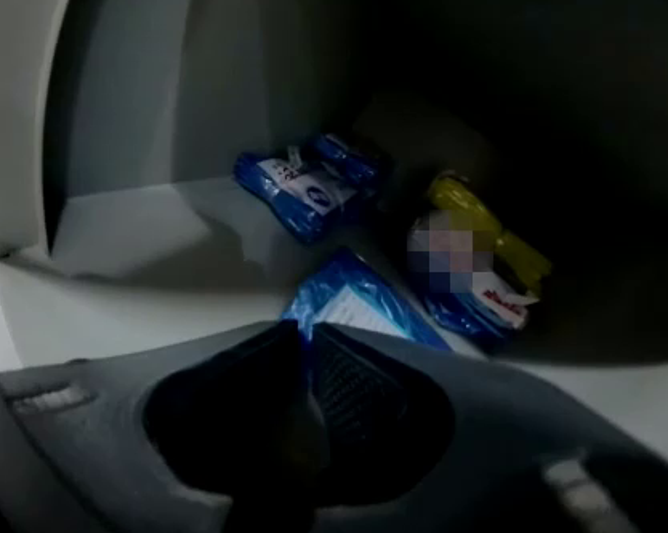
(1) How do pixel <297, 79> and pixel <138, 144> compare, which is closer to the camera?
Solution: Pixel <138, 144>, it seems.
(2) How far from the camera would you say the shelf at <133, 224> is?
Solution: Around 10.3 centimetres.
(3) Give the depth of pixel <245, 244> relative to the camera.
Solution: It's about 15.3 centimetres away.
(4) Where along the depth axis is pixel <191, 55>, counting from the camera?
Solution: 7.6 centimetres or so.
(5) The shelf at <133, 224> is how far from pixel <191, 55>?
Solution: It's about 9.6 centimetres.
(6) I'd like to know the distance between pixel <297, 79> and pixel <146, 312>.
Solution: 19.5 centimetres or so.
